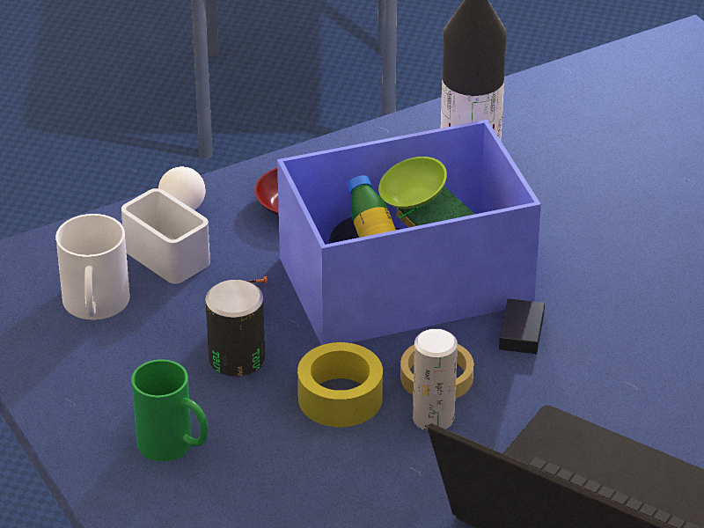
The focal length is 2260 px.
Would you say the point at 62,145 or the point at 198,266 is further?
the point at 62,145

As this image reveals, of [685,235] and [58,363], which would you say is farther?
[685,235]

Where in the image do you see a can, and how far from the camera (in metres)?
[235,327], 2.880 metres

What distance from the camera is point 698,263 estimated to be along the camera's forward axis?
3.121 metres

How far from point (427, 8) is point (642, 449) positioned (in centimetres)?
247.3

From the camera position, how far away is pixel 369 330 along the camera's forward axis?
9.804ft

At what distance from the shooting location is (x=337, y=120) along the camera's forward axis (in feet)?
15.763

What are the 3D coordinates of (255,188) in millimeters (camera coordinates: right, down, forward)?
(-137, -107, 3205)

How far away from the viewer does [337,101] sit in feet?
15.937

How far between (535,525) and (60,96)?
8.177ft

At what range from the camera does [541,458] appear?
2803 millimetres

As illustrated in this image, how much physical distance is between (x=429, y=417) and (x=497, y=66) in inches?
22.53

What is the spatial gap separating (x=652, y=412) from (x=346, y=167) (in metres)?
0.535

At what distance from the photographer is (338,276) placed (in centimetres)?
291.3

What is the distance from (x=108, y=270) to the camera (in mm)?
2984

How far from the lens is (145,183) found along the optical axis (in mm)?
4631

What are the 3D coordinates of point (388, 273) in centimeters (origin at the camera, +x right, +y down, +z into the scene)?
(4.8, 1.2, 293.7)

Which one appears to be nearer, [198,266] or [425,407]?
[425,407]
